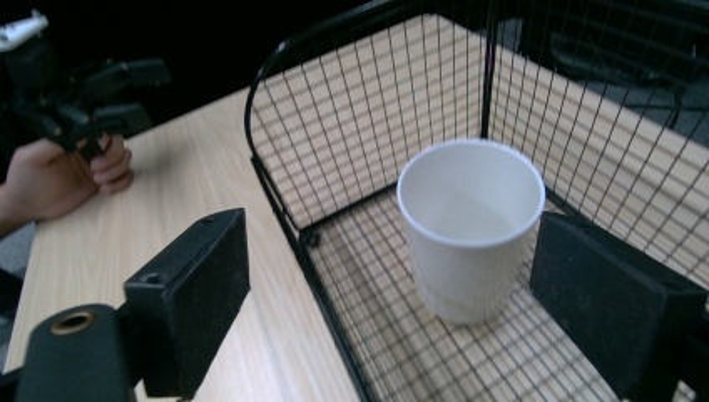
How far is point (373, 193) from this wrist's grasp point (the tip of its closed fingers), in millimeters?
225

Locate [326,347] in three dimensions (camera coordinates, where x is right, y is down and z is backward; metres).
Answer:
(-0.019, 0.105, -0.259)

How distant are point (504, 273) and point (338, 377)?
133 millimetres

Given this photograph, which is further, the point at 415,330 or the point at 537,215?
the point at 415,330

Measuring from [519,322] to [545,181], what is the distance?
134 mm

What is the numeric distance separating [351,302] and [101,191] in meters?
0.349

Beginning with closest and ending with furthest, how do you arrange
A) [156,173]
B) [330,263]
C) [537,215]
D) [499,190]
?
[537,215], [499,190], [330,263], [156,173]

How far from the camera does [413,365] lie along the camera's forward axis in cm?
23.7

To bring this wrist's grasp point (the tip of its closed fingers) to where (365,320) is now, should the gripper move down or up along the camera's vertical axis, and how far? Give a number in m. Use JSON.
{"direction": "down", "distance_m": 0.080}

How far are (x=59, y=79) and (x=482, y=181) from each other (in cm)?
39.7

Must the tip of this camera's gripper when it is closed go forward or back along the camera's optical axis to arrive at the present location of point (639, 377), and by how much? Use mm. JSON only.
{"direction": "back", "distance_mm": 48}

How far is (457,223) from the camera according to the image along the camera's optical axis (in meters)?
0.253

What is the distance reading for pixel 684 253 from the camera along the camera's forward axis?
25.2 cm

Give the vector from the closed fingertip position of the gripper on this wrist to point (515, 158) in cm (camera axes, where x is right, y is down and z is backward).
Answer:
(7.8, -2.9, -8.3)

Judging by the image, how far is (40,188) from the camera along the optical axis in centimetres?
37.4

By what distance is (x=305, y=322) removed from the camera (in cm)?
27.4

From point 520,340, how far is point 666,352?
192mm

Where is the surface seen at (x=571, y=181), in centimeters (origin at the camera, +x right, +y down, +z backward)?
(17.2, -1.5, -28.7)

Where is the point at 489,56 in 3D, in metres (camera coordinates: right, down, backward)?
(0.107, -0.115, -0.287)

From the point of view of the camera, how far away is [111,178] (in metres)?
0.404

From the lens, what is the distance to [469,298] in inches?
8.05

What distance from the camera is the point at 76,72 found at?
367 mm

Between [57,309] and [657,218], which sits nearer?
[657,218]

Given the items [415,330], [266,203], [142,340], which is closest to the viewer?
[142,340]

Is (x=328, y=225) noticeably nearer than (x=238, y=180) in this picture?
Yes

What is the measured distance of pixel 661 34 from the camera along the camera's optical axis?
117.3cm

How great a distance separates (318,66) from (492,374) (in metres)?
0.453
